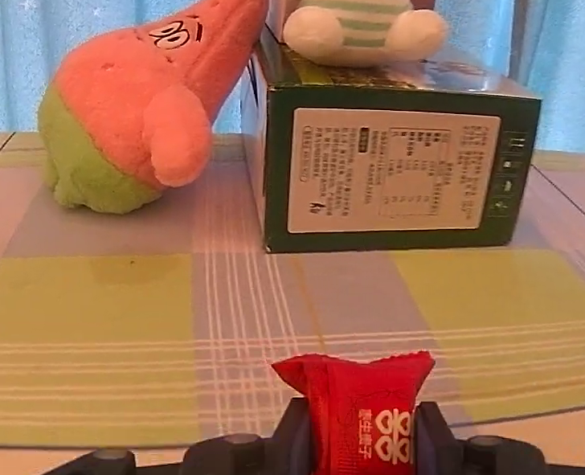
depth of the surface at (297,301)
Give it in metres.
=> It's 0.388 metres away.
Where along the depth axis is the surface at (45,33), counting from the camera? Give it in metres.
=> 0.749 metres, roughly.
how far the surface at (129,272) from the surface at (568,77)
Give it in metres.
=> My estimate is 0.612 metres.
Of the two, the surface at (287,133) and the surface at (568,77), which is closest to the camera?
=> The surface at (287,133) is in front.
